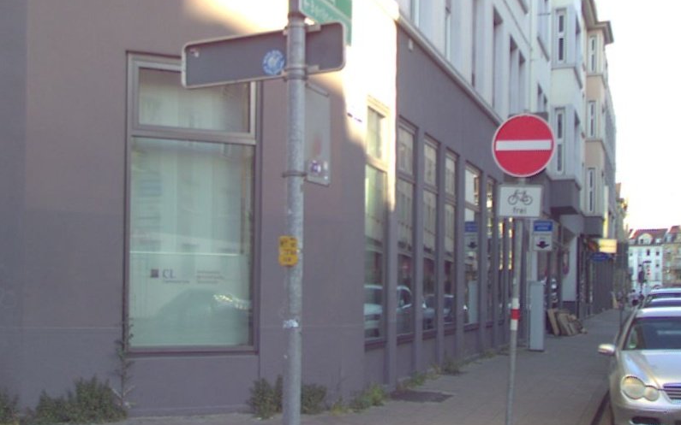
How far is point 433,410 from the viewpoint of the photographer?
33.7ft

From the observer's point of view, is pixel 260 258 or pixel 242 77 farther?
pixel 260 258

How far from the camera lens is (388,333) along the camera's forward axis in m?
11.6

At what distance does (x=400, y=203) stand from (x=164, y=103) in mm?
4018

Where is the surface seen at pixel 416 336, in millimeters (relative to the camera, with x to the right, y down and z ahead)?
(1140, 1840, 12957)

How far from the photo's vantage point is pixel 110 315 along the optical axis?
28.6ft

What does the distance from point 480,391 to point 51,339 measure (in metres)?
6.47

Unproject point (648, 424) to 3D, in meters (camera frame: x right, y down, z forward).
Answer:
(3.14, 2.12, 8.84)

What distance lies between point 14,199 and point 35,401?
6.56 feet

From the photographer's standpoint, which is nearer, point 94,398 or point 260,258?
point 94,398

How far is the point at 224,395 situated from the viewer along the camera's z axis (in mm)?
9159

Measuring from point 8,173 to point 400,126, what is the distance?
5.70 meters

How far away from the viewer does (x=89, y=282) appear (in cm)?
864

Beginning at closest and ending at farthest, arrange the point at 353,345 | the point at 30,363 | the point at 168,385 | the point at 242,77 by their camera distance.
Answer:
the point at 242,77, the point at 30,363, the point at 168,385, the point at 353,345

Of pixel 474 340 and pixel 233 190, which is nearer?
pixel 233 190

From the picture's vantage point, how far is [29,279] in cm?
839

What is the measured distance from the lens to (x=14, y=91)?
8.56 meters

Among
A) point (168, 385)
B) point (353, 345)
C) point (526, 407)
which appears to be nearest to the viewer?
point (168, 385)

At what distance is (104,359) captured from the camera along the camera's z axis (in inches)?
339

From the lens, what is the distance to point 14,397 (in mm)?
8302

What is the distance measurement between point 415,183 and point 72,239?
6.03 metres

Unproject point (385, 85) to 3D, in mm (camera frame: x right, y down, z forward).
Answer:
(592, -1657, 11687)

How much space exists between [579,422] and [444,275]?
4925mm
